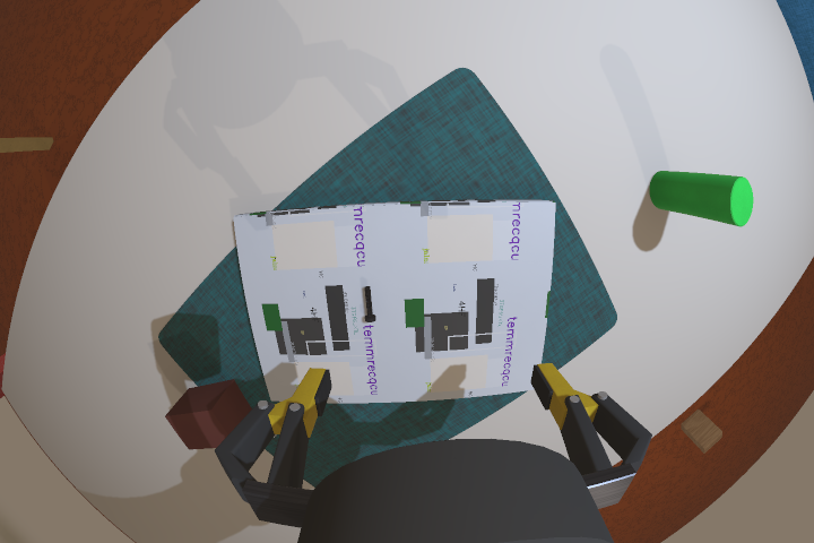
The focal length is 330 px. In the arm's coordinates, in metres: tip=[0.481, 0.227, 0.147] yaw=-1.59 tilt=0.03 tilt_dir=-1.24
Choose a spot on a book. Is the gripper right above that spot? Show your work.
Book: pixel (424, 296)
Where the gripper would land: (423, 321)
Gap right in the image ≈ 0.001 m
Gap up in the image ≈ 0.019 m
Image right, in the arm's axes = (cos(yaw), sin(yaw)) = (cos(-1.59), sin(-1.59)) = (-0.019, -1.000)
Image up, in the arm's axes = (-sin(yaw), cos(yaw)) = (1.000, -0.019)
Move = gap right × image right + gap up × image up = 0.001 × (-0.019, -1.000) + 0.019 × (1.000, -0.019) = (0.019, -0.001) m
New position = tip + move = (0.481, 0.227) + (0.019, -0.001) = (0.500, 0.226) m
Length of the move = √(0.019² + (-0.001)²) = 0.019 m
Lined up (within 0.02 m)? 0.019 < 0.02, so yes
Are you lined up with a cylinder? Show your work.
Cylinder: pixel (703, 196)
Where the gripper would land: (423, 321)
Gap right in the image ≈ 0.187 m
Gap up in the image ≈ 0.100 m
Image right, in the arm's axes = (cos(yaw), sin(yaw)) = (cos(-1.59), sin(-1.59)) = (-0.019, -1.000)
Image up, in the arm's axes = (-sin(yaw), cos(yaw)) = (1.000, -0.019)
Move = gap right × image right + gap up × image up = 0.187 × (-0.019, -1.000) + 0.100 × (1.000, -0.019) = (0.096, -0.189) m
New position = tip + move = (0.481, 0.227) + (0.096, -0.189) = (0.577, 0.038) m
Length of the move = √(0.096² + (-0.189)²) = 0.212 m
Lined up (within 0.02 m)? 0.212 ≥ 0.02, so no
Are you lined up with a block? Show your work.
Block: pixel (208, 414)
Where the gripper would land: (423, 321)
Gap right in the image ≈ -0.169 m
Gap up in the image ≈ -0.066 m
Image right, in the arm's axes = (cos(yaw), sin(yaw)) = (cos(-1.59), sin(-1.59)) = (-0.019, -1.000)
Image up, in the arm's axes = (-sin(yaw), cos(yaw)) = (1.000, -0.019)
Move = gap right × image right + gap up × image up = -0.169 × (-0.019, -1.000) + (-0.066) × (1.000, -0.019) = (-0.063, 0.170) m
New position = tip + move = (0.481, 0.227) + (-0.063, 0.170) = (0.418, 0.397) m
Length of the move = √((-0.063)² + 0.170²) = 0.181 m
Lined up (within 0.02 m)? 0.181 ≥ 0.02, so no
